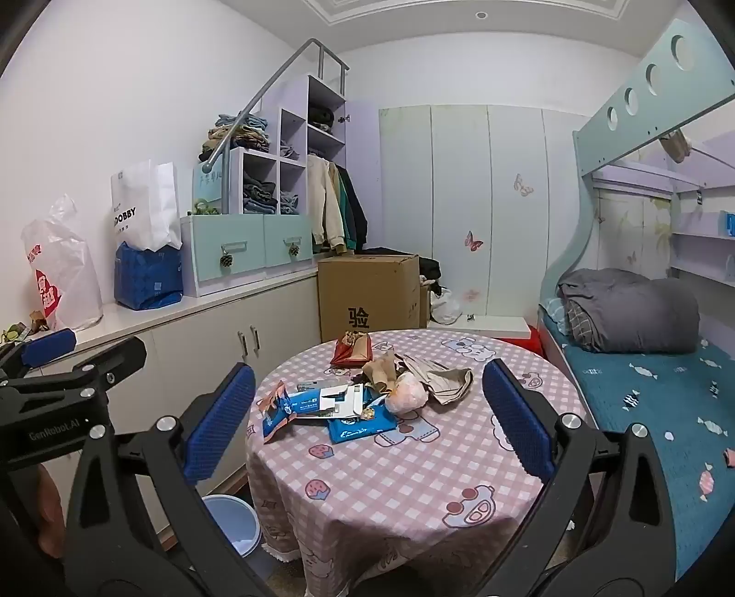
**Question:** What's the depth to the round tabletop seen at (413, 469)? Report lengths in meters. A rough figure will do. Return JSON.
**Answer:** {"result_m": 0.27}

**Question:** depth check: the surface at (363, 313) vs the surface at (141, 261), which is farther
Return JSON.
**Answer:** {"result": "surface at (363, 313)"}

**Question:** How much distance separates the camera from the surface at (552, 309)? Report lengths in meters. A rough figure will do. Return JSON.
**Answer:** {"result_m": 1.48}

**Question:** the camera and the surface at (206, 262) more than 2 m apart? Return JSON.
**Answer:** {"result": false}

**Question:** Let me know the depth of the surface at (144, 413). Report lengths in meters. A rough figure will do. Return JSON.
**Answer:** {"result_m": 0.56}

